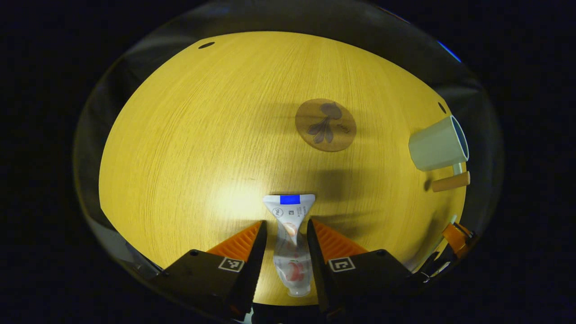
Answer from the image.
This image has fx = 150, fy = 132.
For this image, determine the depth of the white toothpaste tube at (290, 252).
117 mm, roughly.
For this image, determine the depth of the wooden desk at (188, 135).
147 mm, roughly.
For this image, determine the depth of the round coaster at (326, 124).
159 mm, roughly.
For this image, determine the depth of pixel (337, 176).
151 mm, roughly.
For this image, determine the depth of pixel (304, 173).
148 mm, roughly.
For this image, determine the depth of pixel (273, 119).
157 mm, roughly.
